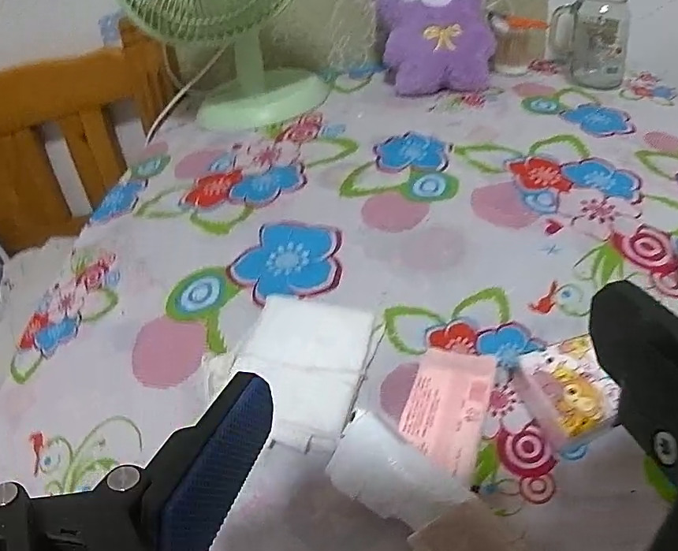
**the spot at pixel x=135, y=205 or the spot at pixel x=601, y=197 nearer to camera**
the spot at pixel x=601, y=197

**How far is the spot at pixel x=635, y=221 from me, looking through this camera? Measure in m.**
0.316 m

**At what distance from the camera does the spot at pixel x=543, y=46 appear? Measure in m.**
0.619 m

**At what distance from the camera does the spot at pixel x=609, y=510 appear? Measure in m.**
0.172 m

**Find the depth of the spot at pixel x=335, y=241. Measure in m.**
0.351 m

